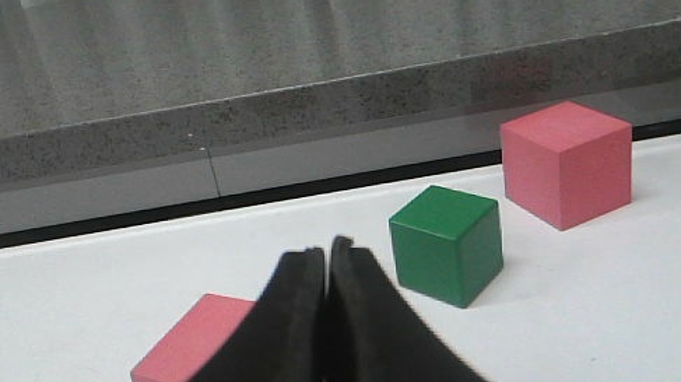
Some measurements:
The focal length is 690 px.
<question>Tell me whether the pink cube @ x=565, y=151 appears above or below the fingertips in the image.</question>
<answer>above</answer>
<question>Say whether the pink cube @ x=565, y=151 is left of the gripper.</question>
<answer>nope</answer>
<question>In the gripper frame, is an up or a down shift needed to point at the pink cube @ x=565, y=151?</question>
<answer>down</answer>
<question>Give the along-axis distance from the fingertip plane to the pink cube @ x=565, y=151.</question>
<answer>30.7 cm</answer>
